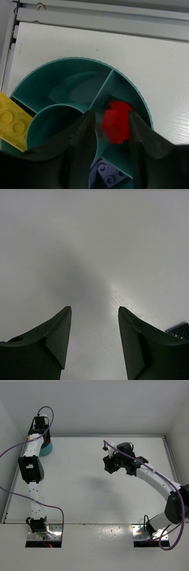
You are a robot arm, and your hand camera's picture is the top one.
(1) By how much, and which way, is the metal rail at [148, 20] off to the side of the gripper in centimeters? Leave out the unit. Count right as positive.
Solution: 5.0
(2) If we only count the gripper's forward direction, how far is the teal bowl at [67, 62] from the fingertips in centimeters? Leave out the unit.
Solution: 6.7
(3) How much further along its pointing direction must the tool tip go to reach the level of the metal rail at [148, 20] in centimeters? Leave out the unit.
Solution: 18.4
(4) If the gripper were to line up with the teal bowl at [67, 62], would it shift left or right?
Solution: left
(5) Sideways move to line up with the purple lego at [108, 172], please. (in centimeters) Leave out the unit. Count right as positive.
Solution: -0.7
